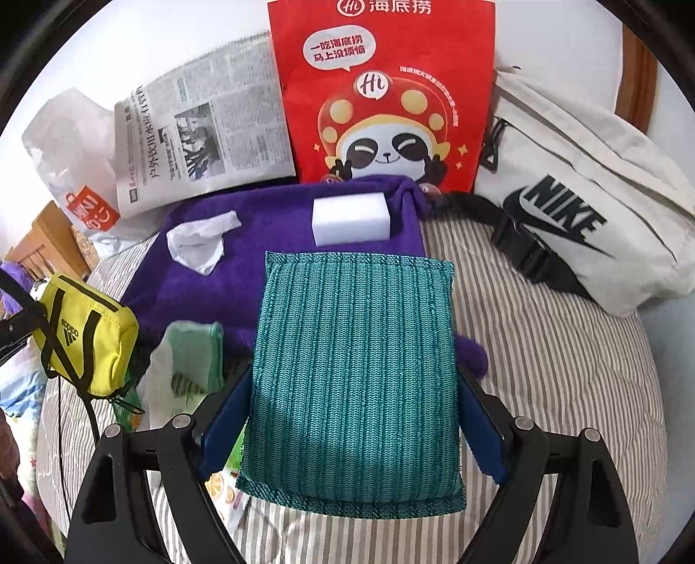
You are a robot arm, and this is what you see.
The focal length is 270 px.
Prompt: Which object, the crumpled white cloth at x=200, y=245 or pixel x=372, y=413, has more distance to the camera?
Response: The crumpled white cloth at x=200, y=245.

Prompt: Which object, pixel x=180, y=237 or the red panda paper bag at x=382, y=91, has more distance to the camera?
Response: Pixel x=180, y=237.

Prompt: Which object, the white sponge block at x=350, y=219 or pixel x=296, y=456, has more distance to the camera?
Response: The white sponge block at x=350, y=219.

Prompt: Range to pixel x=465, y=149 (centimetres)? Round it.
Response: 26 centimetres.

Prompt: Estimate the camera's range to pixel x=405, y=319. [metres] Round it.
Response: 0.11 metres.

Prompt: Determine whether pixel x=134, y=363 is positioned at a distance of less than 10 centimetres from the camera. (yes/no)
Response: No.

